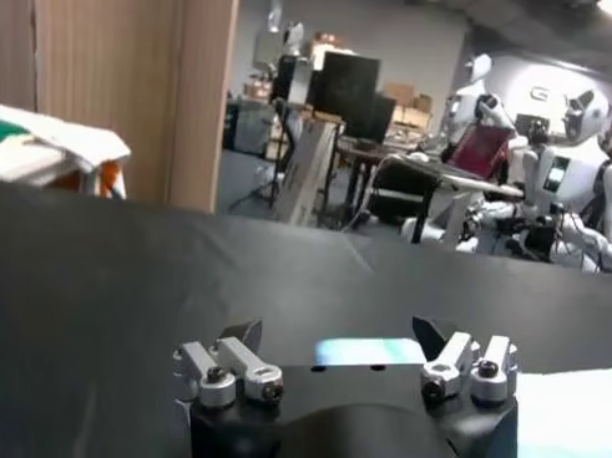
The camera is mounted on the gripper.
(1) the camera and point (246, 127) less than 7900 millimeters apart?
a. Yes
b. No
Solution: a.
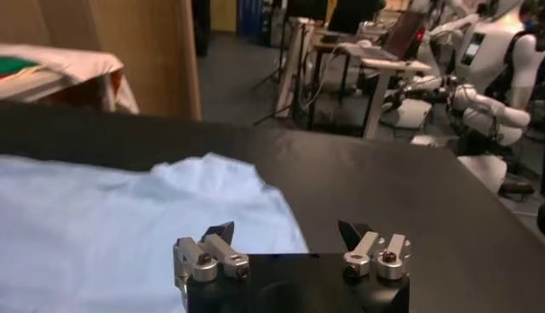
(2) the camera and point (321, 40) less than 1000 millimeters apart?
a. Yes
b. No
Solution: b.
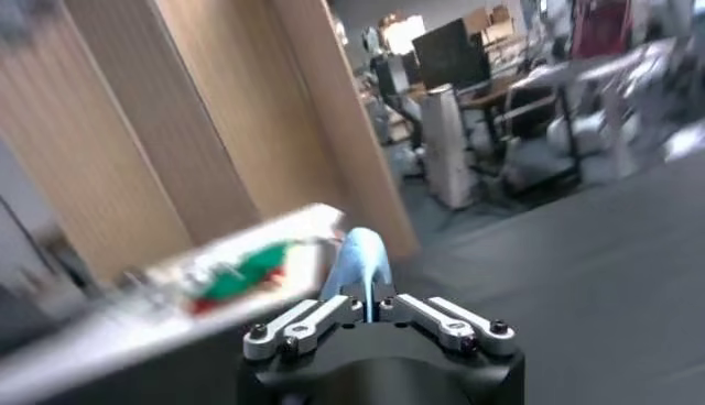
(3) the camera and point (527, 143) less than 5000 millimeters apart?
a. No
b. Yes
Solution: b.
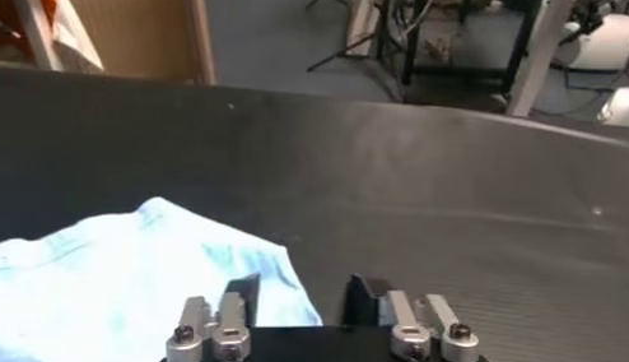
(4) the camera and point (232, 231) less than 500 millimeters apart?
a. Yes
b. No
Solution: a.
